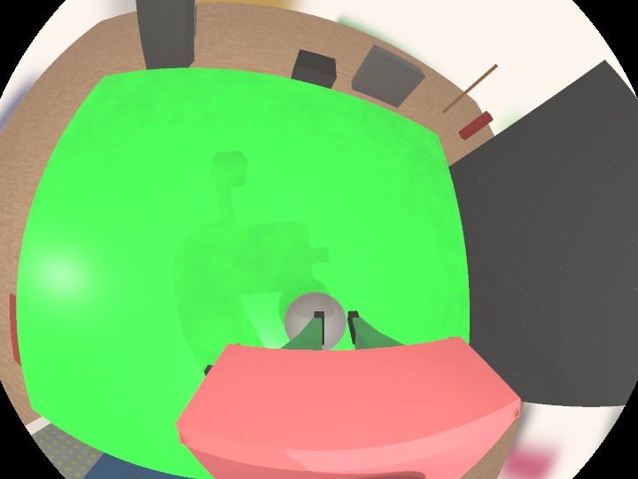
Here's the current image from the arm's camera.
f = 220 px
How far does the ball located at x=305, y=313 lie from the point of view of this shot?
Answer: 0.194 m
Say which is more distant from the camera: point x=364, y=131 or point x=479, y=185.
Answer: point x=479, y=185
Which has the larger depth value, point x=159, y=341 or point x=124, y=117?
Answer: point x=124, y=117
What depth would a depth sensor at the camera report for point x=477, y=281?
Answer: 0.489 m
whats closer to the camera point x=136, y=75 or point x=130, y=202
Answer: point x=130, y=202
